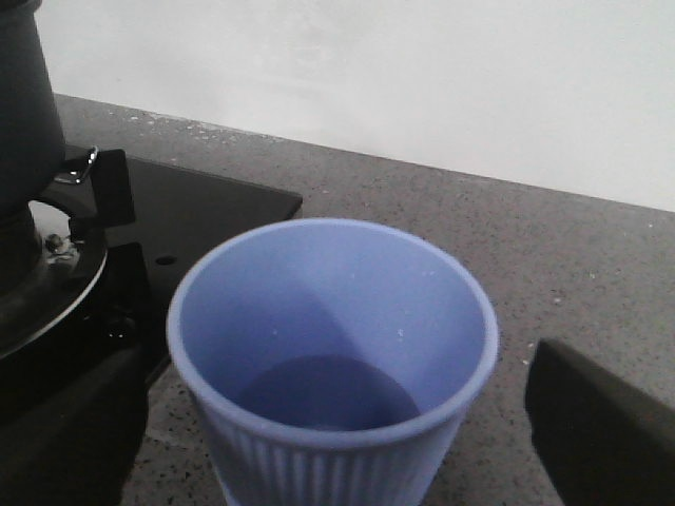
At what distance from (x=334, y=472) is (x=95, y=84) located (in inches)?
19.52

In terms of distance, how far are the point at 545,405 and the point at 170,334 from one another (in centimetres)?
8.5

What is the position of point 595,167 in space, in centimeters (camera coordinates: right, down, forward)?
(19.6, -5.8, 40.2)

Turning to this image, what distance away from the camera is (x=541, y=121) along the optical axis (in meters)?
0.394

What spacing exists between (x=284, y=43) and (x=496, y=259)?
0.794ft

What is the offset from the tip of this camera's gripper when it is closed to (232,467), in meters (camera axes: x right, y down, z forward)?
(-0.027, 0.022, 0.006)

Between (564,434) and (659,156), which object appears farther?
(659,156)

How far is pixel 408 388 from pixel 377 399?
0.048ft

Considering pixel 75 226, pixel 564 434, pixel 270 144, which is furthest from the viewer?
pixel 270 144

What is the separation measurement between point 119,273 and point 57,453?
23.2cm

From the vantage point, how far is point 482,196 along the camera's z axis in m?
0.408

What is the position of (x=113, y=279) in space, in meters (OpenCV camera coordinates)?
(-0.129, 0.021, 0.293)

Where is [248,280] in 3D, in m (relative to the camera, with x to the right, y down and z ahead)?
(-0.029, 0.012, 0.160)

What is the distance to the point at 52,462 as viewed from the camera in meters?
0.080

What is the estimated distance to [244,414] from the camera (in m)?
0.108

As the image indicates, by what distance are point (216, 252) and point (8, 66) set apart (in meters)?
0.140

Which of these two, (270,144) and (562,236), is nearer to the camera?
(562,236)

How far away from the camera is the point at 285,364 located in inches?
7.04

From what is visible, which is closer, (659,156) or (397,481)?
(397,481)

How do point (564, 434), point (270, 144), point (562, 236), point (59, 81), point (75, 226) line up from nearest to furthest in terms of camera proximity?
point (564, 434)
point (75, 226)
point (562, 236)
point (270, 144)
point (59, 81)

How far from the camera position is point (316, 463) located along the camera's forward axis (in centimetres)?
10.7

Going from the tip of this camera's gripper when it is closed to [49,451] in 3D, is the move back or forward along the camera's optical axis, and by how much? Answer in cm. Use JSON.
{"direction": "back", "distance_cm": 3.9}

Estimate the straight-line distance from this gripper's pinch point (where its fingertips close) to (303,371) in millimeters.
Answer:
68

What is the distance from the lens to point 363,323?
17.5 cm

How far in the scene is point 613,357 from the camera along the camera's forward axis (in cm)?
27.7

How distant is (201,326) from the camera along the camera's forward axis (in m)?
0.140

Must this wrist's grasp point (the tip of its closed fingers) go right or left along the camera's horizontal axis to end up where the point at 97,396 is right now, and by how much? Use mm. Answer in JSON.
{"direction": "left", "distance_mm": 44}
